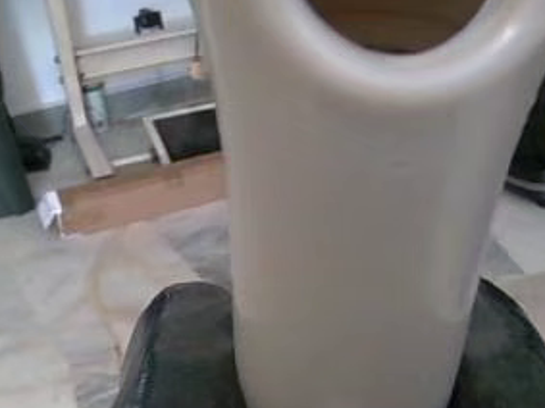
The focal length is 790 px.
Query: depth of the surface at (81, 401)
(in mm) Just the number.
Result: 1195
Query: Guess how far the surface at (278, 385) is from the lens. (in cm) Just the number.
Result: 6.6
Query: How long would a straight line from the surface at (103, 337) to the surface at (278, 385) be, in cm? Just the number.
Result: 130.8
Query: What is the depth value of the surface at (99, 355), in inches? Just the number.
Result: 50.6
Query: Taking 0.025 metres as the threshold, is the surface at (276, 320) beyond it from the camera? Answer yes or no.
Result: Yes.
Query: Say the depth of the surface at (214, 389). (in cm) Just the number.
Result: 7.1
